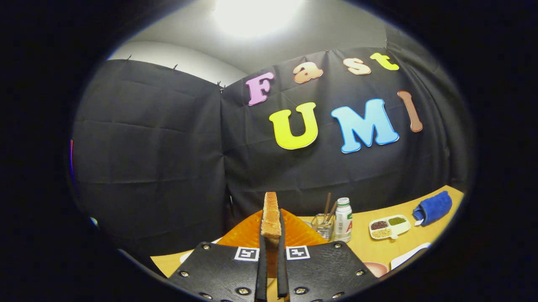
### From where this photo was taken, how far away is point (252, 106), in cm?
100.4 centimetres

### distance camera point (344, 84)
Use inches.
26.8 inches

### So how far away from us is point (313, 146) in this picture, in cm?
76.7 centimetres

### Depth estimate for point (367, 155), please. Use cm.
61.3 centimetres

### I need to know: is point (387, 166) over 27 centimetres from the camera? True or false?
true

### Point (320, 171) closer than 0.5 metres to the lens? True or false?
false

